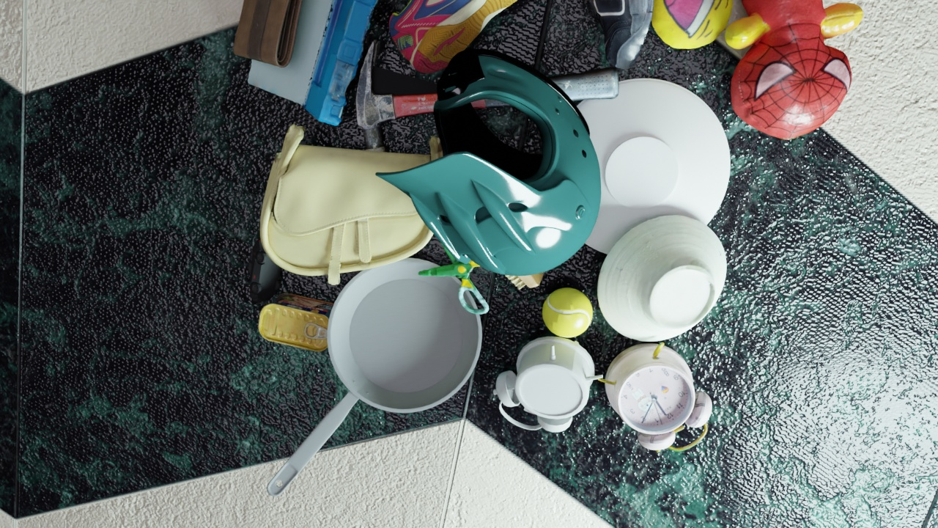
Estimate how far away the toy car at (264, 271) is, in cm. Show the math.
Edges: (258, 239), (255, 303)
Real size ≈ 8.8 cm
Size in the image = √((258 − 255)² + (303 − 239)²) = 64 px
Focal length ≈ 670 px
Distance from the camera = focal length × real size ÷ size in the image = 670 × 8.8 ÷ 64 = 92.1 cm
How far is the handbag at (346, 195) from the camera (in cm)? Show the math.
Edges: (260, 232), (432, 233)
Real size ≈ 21.5 cm
Size in the image = √((432 − 260)² + (233 − 232)²) = 172 px
Distance from the camera = focal length × real size ÷ size in the image = 670 × 21.5 ÷ 172 = 83.8 cm
